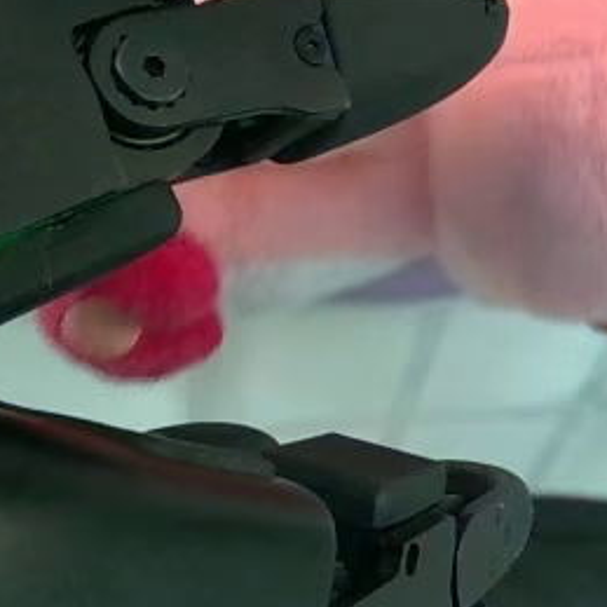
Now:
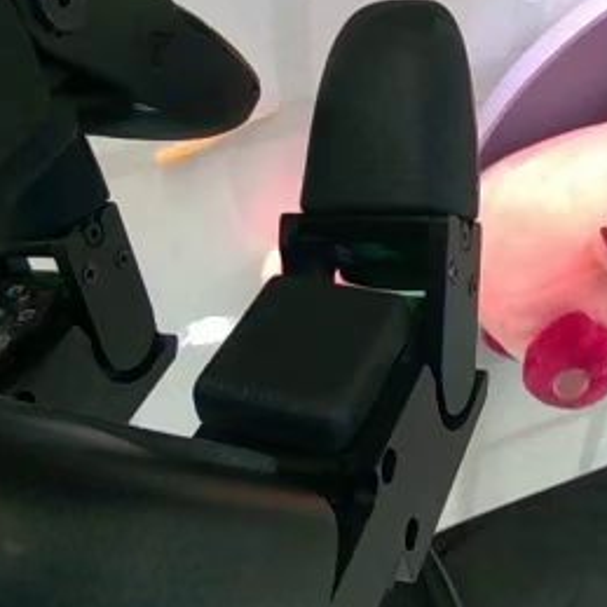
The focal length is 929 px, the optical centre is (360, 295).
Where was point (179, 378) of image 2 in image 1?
out of view
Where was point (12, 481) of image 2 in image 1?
on the gripper
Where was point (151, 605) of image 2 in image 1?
on the gripper
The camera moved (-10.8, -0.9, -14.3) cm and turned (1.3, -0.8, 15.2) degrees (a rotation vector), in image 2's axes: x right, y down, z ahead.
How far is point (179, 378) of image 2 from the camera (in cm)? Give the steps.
In image 1: out of view, so can't triangulate
Estimated depth ≈ 39.5 cm
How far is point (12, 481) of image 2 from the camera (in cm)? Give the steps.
In image 1: it moves with the camera, so can't triangulate
Estimated depth ≈ 6.5 cm
